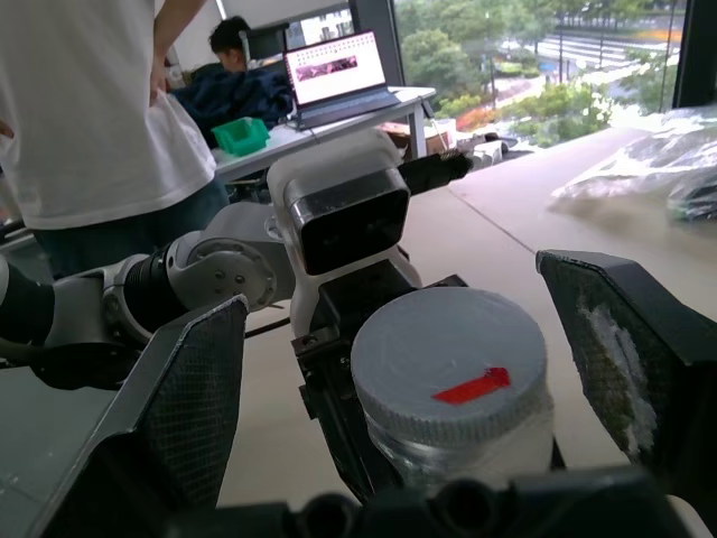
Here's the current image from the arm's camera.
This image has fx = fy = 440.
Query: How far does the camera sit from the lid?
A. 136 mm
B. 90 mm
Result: B
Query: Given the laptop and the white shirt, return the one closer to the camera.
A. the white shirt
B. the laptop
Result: A
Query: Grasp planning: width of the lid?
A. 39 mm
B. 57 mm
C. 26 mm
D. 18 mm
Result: A
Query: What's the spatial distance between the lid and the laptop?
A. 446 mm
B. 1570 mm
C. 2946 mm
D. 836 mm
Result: B
